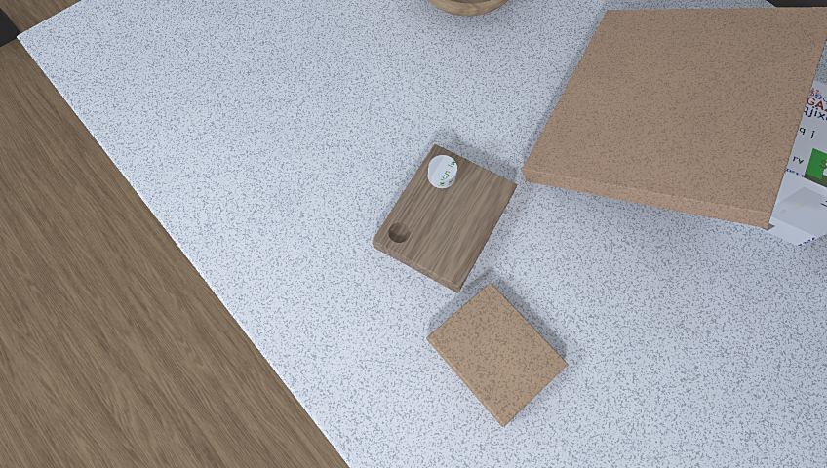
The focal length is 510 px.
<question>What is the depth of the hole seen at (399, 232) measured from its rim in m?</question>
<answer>Roughly 0.005m</answer>
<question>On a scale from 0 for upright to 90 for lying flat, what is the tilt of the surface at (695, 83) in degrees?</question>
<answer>Roughly 63°</answer>
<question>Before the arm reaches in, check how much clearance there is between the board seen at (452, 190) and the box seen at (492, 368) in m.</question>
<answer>Roughly 0.009m</answer>
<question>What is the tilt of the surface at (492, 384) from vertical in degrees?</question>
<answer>Roughly 90°</answer>
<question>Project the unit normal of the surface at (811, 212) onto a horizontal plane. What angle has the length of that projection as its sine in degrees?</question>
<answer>Roughly 90°</answer>
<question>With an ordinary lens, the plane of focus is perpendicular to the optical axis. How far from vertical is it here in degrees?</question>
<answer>Roughly 68°</answer>
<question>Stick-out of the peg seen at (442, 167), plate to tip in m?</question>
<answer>Roughly 0.012m</answer>
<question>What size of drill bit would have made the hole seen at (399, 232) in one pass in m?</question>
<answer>Roughly 0.015m</answer>
